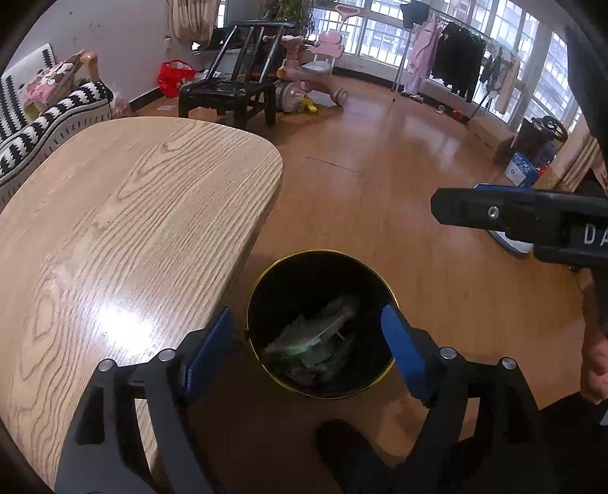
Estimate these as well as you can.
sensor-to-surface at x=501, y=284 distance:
73.3 centimetres
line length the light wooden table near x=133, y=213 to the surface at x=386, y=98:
253.7 centimetres
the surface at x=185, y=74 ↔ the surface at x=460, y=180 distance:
223.3 centimetres
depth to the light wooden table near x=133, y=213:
16.7 centimetres
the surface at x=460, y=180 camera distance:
116.4 centimetres
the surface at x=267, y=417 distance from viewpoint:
43.1 centimetres
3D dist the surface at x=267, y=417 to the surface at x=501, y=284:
100.4 centimetres
